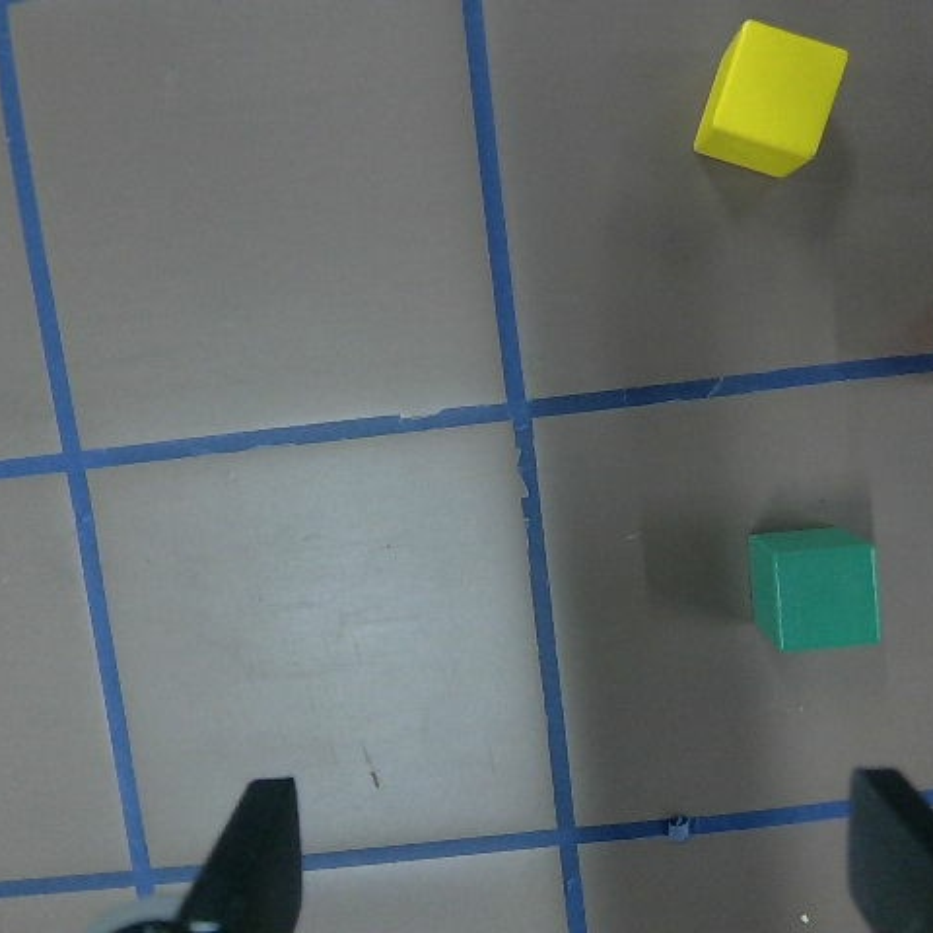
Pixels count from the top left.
Query: How far does the TCP still need to travel forward to reach the level of the yellow block near (x=774, y=88), in centimeters?
Result: 26.6cm.
Query: Before approaching the yellow block near (x=774, y=88), how far must I move horizontally and vertically to be lined up, in centimeters?
Result: Right by 10.9cm, up by 19.9cm.
Query: whats the distance gripper tips -> the green block near (x=813, y=578)
In centimeters, please.
Result: 29.8cm.
